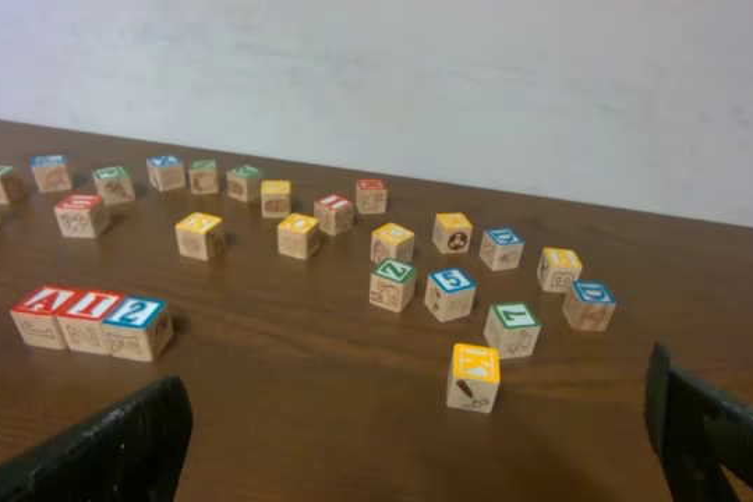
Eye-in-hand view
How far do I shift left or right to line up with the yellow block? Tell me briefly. Estimate: 40 mm right.
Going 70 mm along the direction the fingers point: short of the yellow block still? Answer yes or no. yes
